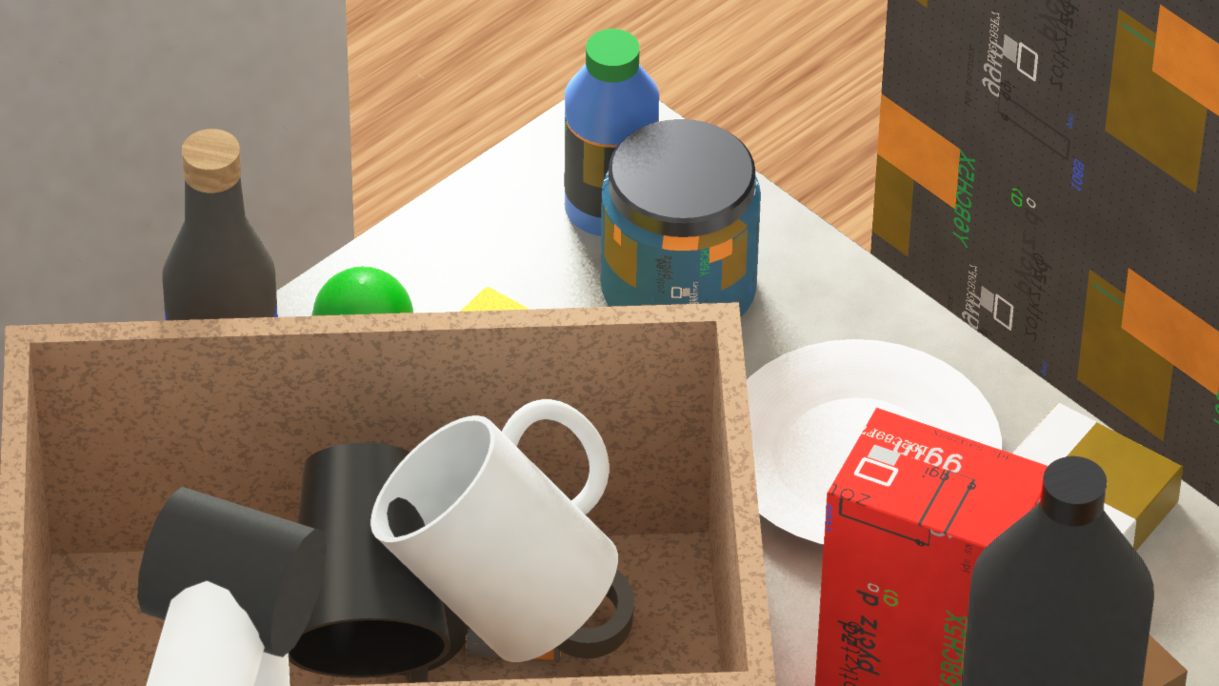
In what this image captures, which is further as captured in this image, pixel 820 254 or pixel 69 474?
pixel 820 254

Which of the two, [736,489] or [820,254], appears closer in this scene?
[736,489]

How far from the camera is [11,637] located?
100.23 inches

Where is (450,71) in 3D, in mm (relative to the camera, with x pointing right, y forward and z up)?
(-123, 4047, 211)

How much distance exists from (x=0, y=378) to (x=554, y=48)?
922 mm

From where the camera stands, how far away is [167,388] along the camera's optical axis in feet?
8.896

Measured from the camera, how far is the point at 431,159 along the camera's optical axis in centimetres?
398.1

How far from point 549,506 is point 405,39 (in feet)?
4.935

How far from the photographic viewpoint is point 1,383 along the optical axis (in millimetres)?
3250

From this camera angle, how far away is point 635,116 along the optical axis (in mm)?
2912

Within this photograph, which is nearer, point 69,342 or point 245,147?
point 69,342

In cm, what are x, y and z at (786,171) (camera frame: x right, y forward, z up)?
(13.5, 397.7, 13.1)

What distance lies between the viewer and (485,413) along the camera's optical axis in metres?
2.739

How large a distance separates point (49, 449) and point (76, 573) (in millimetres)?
86

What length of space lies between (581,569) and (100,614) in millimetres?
305

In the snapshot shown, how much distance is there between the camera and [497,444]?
2.594 m

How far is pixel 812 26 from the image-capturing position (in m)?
4.087
